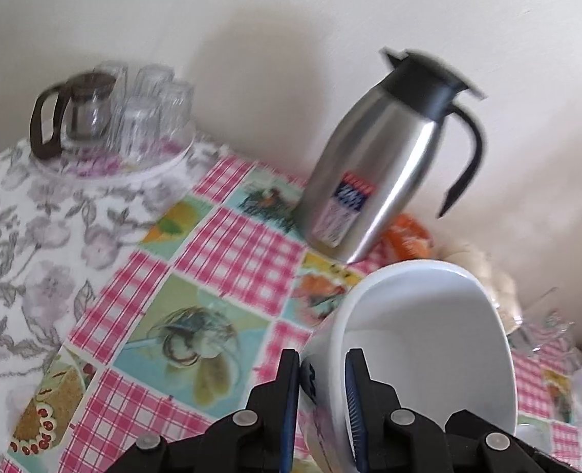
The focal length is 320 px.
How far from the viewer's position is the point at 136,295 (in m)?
0.274

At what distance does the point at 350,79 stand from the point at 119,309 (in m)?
0.430

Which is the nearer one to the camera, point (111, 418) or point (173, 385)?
point (111, 418)

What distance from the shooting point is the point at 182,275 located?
0.309m

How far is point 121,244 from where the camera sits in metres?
0.308

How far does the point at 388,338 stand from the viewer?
0.162 meters

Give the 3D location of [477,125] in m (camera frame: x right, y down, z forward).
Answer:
(0.201, -0.131, 0.290)

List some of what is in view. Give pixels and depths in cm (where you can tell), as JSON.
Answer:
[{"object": "large white ceramic bowl", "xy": [428, 351], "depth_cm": 15.5}, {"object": "glass pot", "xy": [89, 115]}]

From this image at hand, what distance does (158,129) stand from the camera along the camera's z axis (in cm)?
39.8

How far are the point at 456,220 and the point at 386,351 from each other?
433 millimetres

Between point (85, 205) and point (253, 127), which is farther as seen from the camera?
point (253, 127)

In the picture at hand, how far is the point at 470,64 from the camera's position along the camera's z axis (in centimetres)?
35.9

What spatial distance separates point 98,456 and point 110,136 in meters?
0.375

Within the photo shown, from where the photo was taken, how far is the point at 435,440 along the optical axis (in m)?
0.059

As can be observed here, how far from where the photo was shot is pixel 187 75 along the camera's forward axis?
0.485 metres

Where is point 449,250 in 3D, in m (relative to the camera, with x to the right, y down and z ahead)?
(0.247, 0.016, 0.447)

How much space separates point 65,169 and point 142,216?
14.7 centimetres

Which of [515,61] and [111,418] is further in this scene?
[515,61]
